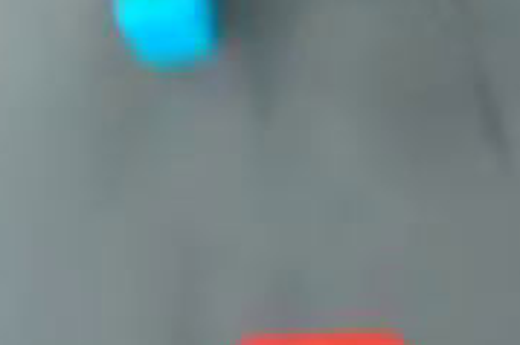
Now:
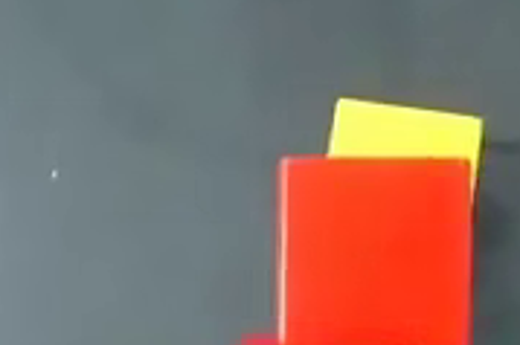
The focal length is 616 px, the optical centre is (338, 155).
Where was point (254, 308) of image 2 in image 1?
out of view
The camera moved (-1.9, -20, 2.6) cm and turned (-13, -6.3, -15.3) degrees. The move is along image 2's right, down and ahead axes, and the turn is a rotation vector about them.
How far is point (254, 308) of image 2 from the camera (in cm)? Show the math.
Same point in image 1: out of view, so can't triangulate
Depth by eye ≈ 21.0 cm
